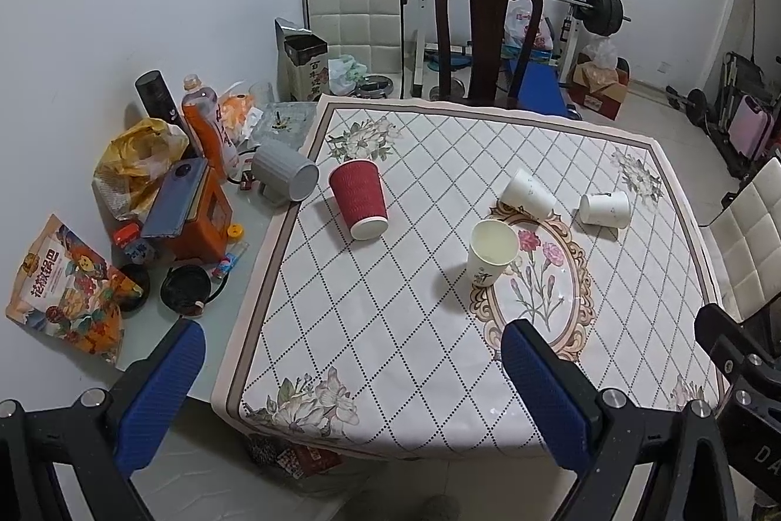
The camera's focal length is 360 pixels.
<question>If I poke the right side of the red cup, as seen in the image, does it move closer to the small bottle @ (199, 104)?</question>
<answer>yes</answer>
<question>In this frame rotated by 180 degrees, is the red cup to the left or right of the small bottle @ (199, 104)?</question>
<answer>left</answer>
